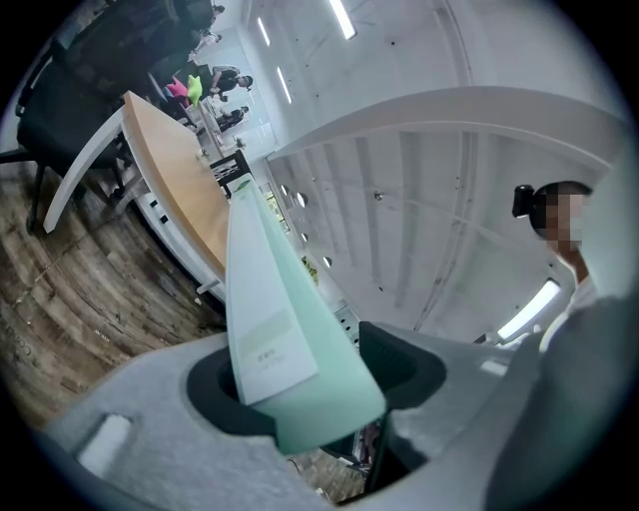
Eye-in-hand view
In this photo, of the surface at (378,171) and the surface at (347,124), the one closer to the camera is the surface at (347,124).
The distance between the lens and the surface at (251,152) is 415 cm.
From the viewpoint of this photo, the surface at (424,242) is 264 cm away.
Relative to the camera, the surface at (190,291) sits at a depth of 110 cm.
